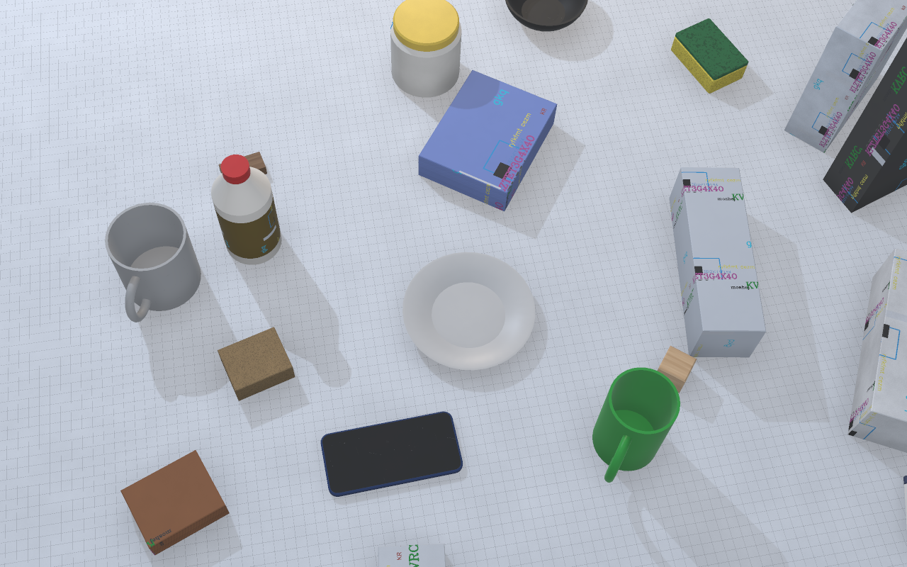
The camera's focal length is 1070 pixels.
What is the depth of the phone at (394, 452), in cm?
114.1
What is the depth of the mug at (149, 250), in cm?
120.7
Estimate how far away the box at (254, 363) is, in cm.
113.9
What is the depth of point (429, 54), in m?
1.317
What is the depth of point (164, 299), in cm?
121.1
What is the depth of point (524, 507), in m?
1.135
